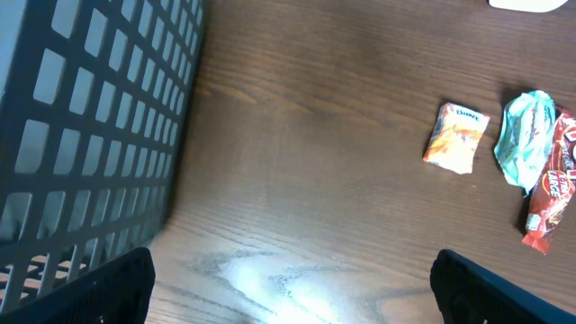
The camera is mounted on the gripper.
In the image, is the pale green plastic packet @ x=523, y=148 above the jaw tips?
yep

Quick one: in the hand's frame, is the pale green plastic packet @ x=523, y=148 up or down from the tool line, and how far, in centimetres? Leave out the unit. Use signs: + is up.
-5.9

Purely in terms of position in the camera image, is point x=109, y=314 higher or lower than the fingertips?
lower

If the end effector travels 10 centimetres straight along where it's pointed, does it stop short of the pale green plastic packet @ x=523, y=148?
yep

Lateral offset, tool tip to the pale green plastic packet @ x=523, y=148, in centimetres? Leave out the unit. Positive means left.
-26.6

